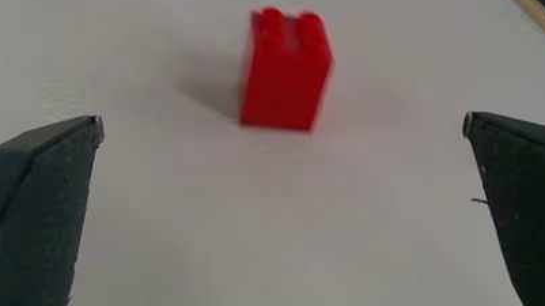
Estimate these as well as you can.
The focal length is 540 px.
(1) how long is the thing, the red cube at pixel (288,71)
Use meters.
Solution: My estimate is 0.050 m.
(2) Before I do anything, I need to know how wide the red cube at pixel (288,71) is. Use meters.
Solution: I'd say 0.033 m.
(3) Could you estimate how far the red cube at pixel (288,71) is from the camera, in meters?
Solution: Around 0.215 m.
